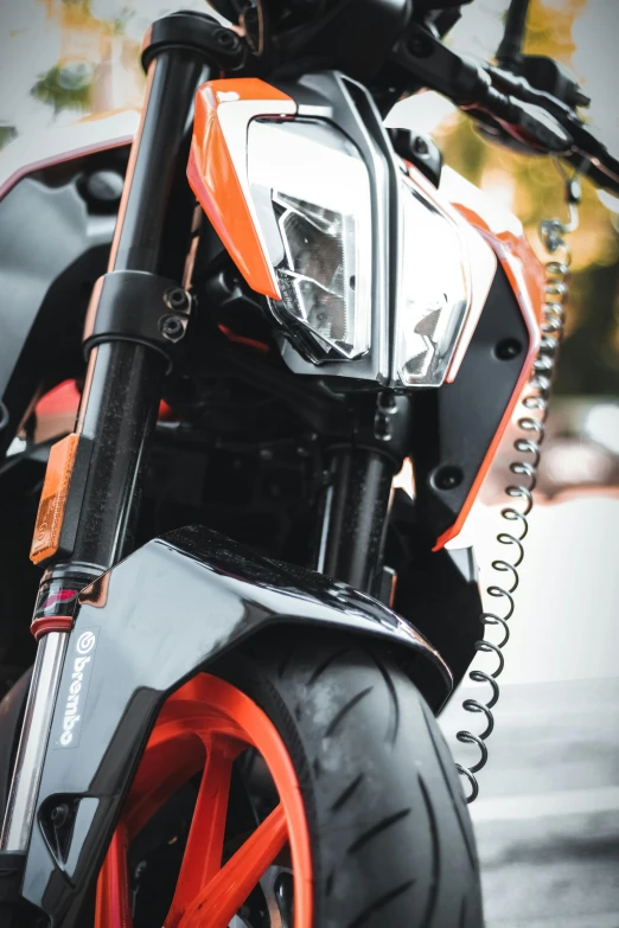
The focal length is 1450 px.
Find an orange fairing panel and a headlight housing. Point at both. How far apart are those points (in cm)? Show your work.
Orange fairing panel: at (523, 289), depth ~ 127.5 cm
Headlight housing: at (337, 231), depth ~ 105.7 cm
Gap across the image ~ 16.9 cm
Depth gap = 127.5 - 105.7 = 21.8 cm
Total distance = sqrt(gap across the image**2 + depth gap**2) = sqrt(16.9**2 + 21.8**2) = 27.6 cm
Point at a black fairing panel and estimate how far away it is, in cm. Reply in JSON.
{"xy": [468, 410], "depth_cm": 122.1}
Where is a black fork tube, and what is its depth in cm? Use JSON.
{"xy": [128, 362], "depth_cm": 106.7}
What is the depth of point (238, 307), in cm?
111.0
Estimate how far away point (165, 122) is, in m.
1.132
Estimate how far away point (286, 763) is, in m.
0.868
